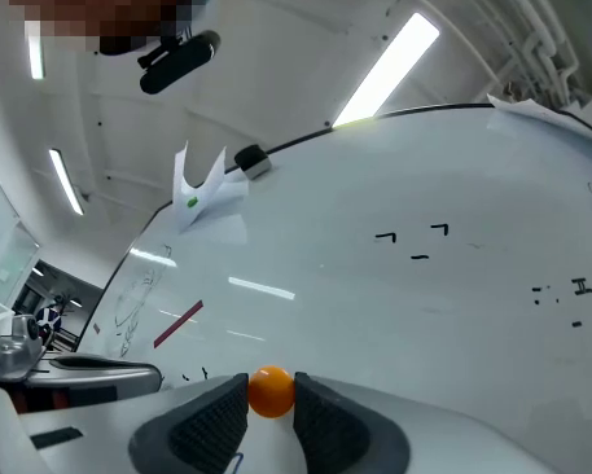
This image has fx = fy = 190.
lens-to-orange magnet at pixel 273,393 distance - 8.6 centimetres
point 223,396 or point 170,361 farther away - point 170,361
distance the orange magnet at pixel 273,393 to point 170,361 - 13.0 centimetres
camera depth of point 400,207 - 17.8 centimetres
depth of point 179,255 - 28.1 centimetres
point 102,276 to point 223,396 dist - 520.5 centimetres
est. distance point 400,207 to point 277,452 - 21.3 centimetres
